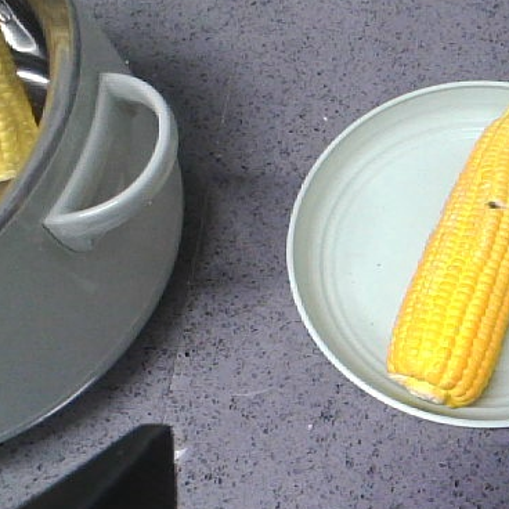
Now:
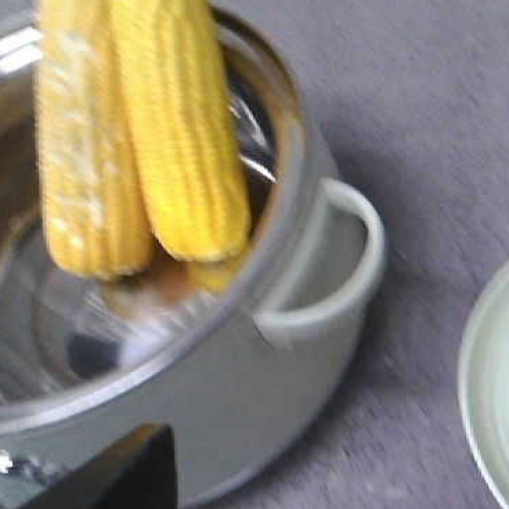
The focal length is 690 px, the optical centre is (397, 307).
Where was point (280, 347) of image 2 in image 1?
[76, 245]
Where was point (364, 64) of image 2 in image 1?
out of view
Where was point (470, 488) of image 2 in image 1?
[313, 364]
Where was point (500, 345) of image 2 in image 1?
[324, 226]
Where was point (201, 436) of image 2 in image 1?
[15, 346]
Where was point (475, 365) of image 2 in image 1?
[301, 248]
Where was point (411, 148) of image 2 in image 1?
[218, 49]
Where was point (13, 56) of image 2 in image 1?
out of view
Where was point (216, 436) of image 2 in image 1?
[33, 345]
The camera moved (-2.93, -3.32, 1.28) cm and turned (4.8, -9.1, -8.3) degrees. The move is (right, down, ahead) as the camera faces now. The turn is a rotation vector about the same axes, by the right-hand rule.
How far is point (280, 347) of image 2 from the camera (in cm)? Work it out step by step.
In image 1: (76, 245)
Lens distortion: small
With the camera's turn undone = (76, 245) rotated by (-4.8, 9.1, 8.3) degrees = (210, 270)
Disparity in y = 270 - 347 = -77 px
Pixels from centre = 270 - 307 = -37 px
Depth = (focal length * move down - pixels from centre * move ahead) / disparity = (690 * (-3.32) - (-37) * 1.28) / (-77) = (-2290.8 - (-47.36)) / (-77) = -2243.44 / (-77) = 29.1 cm
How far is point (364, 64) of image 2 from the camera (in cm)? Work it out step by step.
In image 1: out of view, so can't triangulate
Depth by eye ~ 51.2 cm
